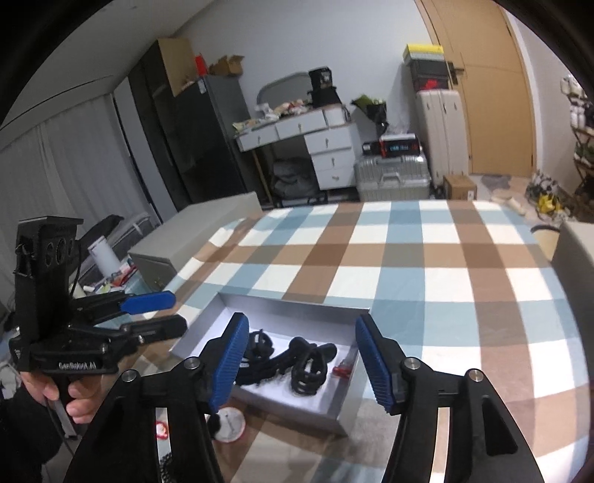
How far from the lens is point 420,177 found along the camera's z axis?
1.184 metres

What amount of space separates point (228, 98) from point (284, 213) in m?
1.877

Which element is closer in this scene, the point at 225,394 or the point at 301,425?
the point at 225,394

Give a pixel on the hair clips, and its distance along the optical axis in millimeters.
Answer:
(293, 362), 188 millimeters

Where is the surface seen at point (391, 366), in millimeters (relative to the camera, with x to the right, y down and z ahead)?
(33, 40, 74)

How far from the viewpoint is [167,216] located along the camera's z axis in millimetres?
2801

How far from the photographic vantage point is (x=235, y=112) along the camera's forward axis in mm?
1801

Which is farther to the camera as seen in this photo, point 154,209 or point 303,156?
point 154,209

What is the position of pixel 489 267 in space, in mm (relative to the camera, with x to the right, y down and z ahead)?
(257, 13, 239)

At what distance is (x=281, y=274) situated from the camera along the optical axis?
1.215 feet

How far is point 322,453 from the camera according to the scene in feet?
0.452

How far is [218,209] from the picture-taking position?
0.660 metres

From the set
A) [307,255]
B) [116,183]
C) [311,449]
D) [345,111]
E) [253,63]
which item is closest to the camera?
[311,449]

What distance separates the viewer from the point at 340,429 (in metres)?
0.130

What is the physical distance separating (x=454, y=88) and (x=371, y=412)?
2.175m

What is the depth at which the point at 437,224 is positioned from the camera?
360mm

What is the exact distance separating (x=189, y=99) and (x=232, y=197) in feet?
5.645

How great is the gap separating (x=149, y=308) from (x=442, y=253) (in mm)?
380

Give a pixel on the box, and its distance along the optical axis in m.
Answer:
(297, 307), 0.214 m
